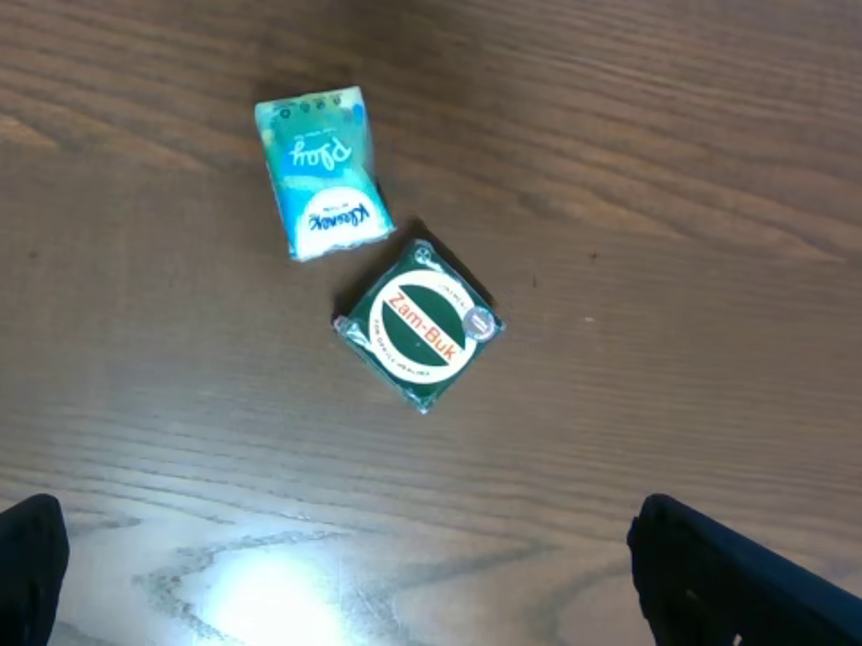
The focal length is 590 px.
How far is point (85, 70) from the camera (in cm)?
29.3
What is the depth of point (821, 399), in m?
0.345
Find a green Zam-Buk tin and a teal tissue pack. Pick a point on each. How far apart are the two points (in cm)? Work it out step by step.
Green Zam-Buk tin: at (419, 325), depth ≈ 29.0 cm
Teal tissue pack: at (315, 124), depth ≈ 27.4 cm
Gap across the image ≈ 10.7 cm
Depth gap = 29.0 - 27.4 = 1.6 cm
Distance = sqrt(gap across the image^2 + depth gap^2) = sqrt(10.7^2 + 1.6^2) = 10.8 cm
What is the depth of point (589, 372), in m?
0.327
